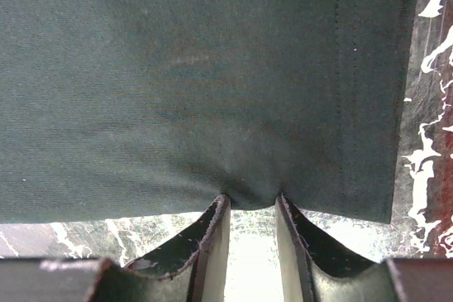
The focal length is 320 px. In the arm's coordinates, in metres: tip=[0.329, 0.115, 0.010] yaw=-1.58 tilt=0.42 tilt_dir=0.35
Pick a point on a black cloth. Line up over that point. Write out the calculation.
Black cloth: at (158, 85)
Going straight down, the gripper lands at: (253, 201)
Offset right in the image: about -0.038 m
Offset up in the image: about 0.054 m
Image right, in the arm's axes = (cos(yaw), sin(yaw)) = (cos(-1.58), sin(-1.58)) = (-0.009, -1.000)
Image up, in the arm's axes = (-sin(yaw), cos(yaw)) = (1.000, -0.009)
Move = offset right * image right + offset up * image up = -0.038 * (-0.009, -1.000) + 0.054 * (1.000, -0.009) = (0.054, 0.038) m
New position = tip + move = (0.329, 0.115) + (0.054, 0.038) = (0.383, 0.153) m
Distance to move = sqrt(0.054^2 + 0.038^2) = 0.066 m
Lined up to begin with (within 0.02 m)? 0.066 >= 0.02, so no
